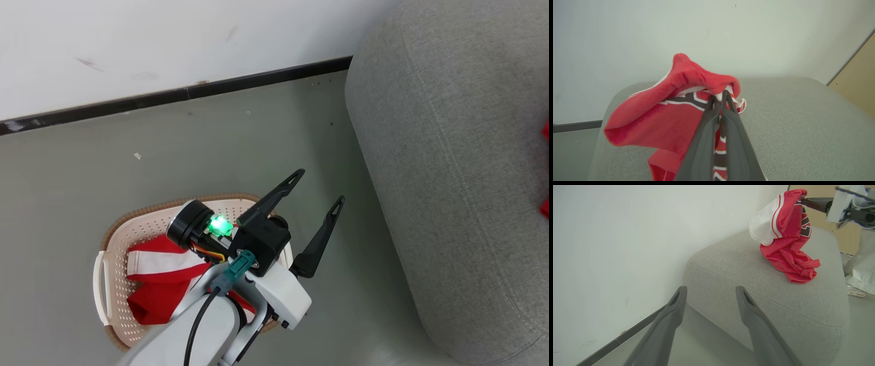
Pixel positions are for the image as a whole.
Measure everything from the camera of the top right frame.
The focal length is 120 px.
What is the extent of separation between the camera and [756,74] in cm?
60.1

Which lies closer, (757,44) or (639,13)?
(639,13)

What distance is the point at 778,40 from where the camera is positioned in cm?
50.0

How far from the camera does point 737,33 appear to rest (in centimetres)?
43.7

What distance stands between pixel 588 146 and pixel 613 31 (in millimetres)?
430

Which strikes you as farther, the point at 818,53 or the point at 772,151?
the point at 818,53

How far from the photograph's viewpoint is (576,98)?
0.45 meters

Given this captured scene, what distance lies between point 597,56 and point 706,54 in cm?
34.9

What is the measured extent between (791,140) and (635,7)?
529 mm

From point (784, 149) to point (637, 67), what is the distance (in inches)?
20.17

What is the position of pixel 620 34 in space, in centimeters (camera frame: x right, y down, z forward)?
(-27.4, -15.7, 35.1)

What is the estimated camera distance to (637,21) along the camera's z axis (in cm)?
33.9

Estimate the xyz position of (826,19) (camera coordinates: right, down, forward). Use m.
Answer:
(0.440, -0.275, 0.471)

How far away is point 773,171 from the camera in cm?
24.1

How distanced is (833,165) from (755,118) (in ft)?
0.69

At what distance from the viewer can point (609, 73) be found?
1.396 feet

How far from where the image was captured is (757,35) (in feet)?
1.50

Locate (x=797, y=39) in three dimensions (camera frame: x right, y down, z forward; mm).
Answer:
(350, -207, 516)

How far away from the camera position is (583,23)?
12.03 inches

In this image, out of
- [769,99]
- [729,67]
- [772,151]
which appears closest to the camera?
[772,151]

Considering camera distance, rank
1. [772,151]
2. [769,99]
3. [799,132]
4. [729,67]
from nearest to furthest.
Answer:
[772,151]
[799,132]
[769,99]
[729,67]

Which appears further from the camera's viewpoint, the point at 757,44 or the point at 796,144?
the point at 757,44

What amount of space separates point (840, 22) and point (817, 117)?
45.2 cm
